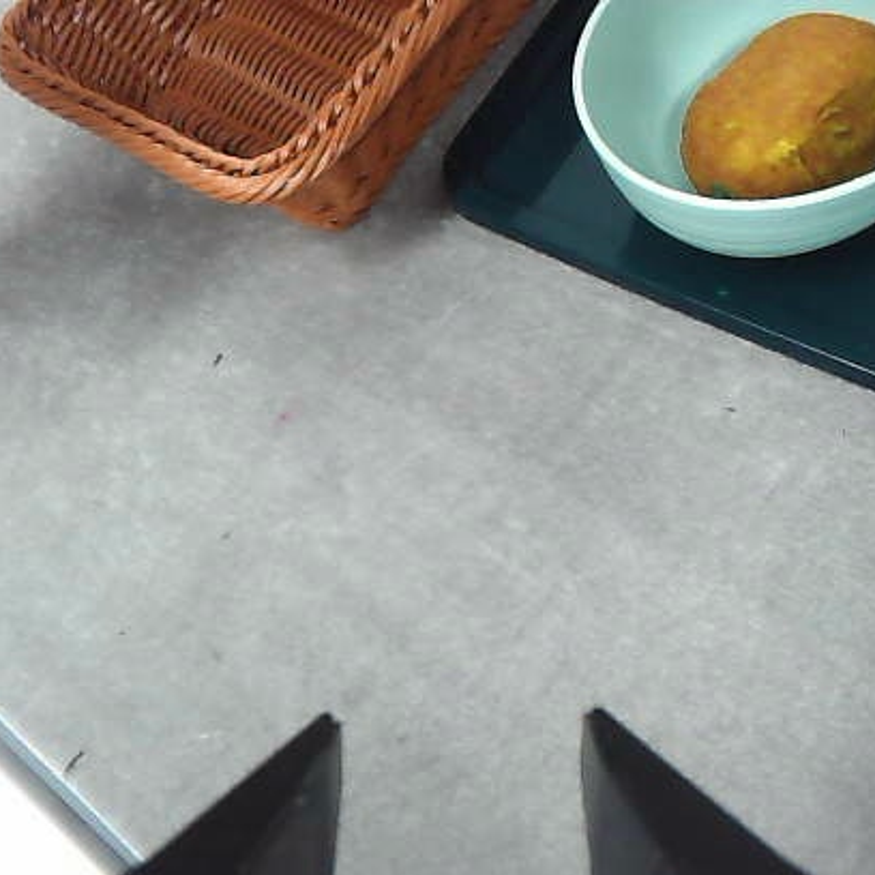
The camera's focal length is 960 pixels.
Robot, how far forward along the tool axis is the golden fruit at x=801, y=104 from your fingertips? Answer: 20.7 cm more.
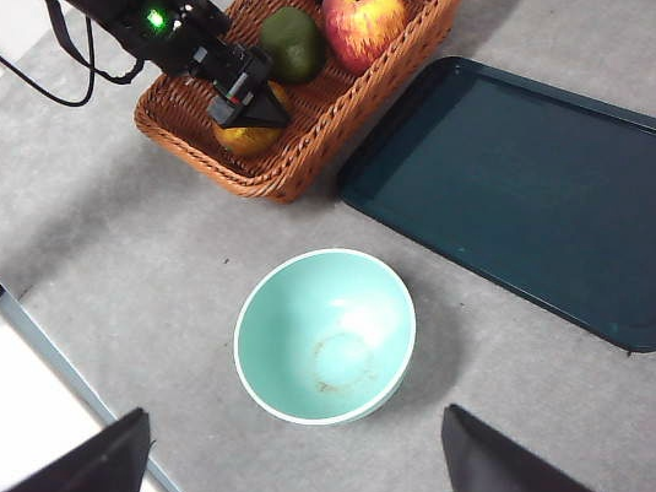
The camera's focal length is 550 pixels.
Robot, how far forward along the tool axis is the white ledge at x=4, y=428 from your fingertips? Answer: 28.9 cm more.
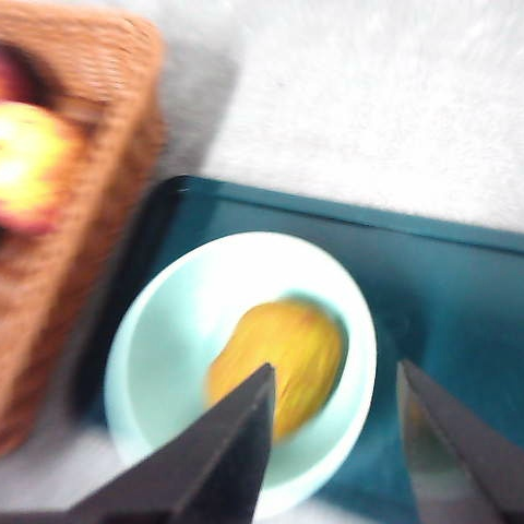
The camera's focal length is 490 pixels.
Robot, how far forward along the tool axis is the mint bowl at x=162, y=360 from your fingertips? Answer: 10.8 cm more.
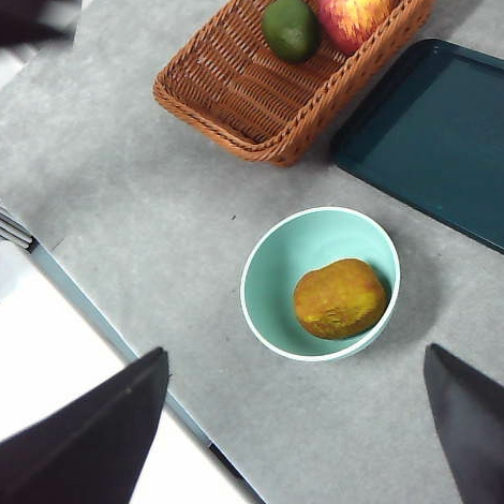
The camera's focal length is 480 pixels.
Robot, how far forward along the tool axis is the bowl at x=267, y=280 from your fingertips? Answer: 24.8 cm more.
